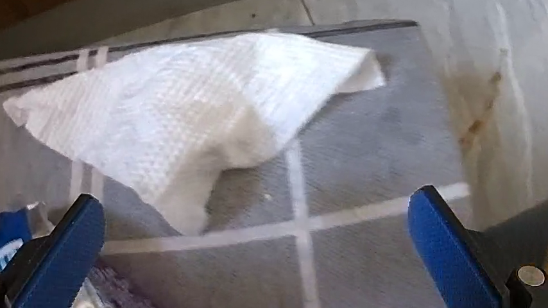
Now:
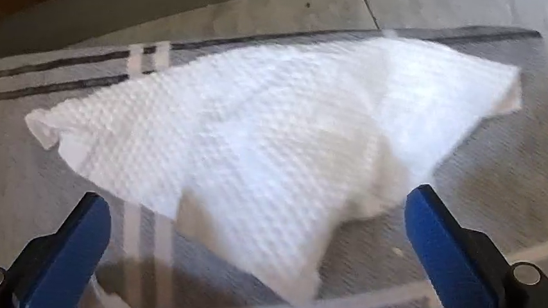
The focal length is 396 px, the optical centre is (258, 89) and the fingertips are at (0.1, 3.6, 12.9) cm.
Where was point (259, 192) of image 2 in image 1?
[144, 139]
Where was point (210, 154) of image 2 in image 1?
[121, 118]
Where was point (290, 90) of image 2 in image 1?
[173, 72]
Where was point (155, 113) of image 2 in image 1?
[93, 96]
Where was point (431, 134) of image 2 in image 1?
[291, 104]
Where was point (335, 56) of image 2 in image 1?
[211, 48]
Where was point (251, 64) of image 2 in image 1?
[157, 57]
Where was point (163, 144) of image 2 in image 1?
[97, 118]
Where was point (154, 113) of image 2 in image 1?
[93, 96]
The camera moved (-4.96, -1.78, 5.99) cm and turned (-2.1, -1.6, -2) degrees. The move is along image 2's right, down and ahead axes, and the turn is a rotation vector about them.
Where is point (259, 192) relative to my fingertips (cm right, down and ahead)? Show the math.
In image 1: (144, 139)
Lens distortion: small
Without the rotation = (144, 139) rotated by (2.1, 1.6, 2) degrees = (155, 120)
Parallax in x = 155 − 259 = -104 px
Pixels from centre = 155 − 258 = -103 px
Depth = (focal length × move right − pixels from centre × move ahead) / parallax = (396 × (-4.96) − (-103) × 5.99) / (-104) = (-1964.16 − (-616.97)) / (-104) = -1347.19 / (-104) = 13.0 cm
Right of the camera = (x − centre x) × depth / focal length = (259 − 258) × 13.0 / 396 = 0.0 cm
Down from the camera = (y − centre y) × depth / focal length = (192 − 89) × 13.0 / 396 = 3.4 cm
Offset = (right, down, depth) − fingertips = (0.0, 3.4, 13.0) − (0.1, 3.6, 12.9) = (-0.1, -0.2, 0.1) cm
Between the fingers? yes
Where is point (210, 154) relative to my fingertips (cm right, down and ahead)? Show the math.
In image 1: (121, 118)
Lens distortion: too large to triangulate
Depth by eye ≈ 14.5 cm
Right of the camera = (x − centre x) × depth / focal length = (210 − 258) × 14.5 / 396 = -1.8 cm
Down from the camera = (y − centre y) × depth / focal length = (154 − 89) × 14.5 / 396 = 2.4 cm
Offset = (right, down, depth) − fingertips = (-1.8, 2.4, 14.5) − (0.1, 3.6, 12.9) = (-1.9, -1.2, 1.6) cm
Between the fingers? no
